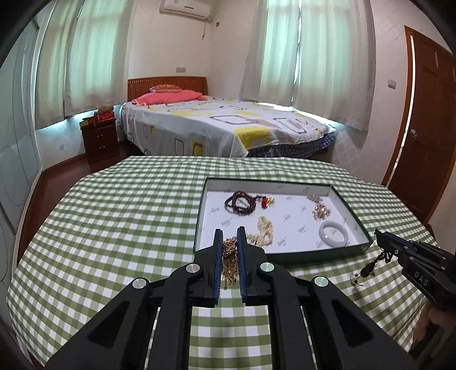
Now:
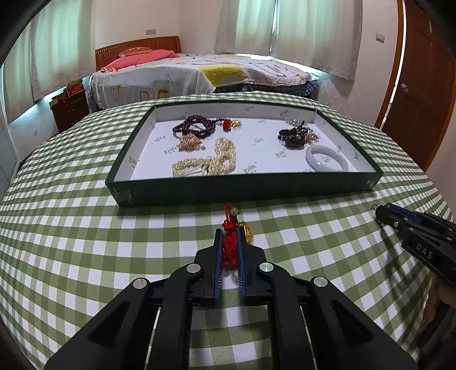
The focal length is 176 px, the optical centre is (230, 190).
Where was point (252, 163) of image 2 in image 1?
[283, 238]
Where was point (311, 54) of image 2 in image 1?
[329, 106]
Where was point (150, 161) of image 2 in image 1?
[212, 231]
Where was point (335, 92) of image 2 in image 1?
[350, 144]
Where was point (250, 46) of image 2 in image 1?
[274, 96]
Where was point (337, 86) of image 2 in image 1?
[352, 137]
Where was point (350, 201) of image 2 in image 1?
[345, 263]
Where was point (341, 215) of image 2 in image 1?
[337, 273]
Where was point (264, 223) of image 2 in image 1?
hidden
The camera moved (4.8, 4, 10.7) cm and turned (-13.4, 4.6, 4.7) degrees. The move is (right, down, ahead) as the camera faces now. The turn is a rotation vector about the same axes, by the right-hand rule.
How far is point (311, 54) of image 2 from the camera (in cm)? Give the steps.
In image 1: (329, 106)
Lens distortion: too large to triangulate
Depth ≈ 113.0 cm
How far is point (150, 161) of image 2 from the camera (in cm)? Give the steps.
In image 1: (212, 231)
Lens distortion: too large to triangulate
Depth ≈ 20.4 cm
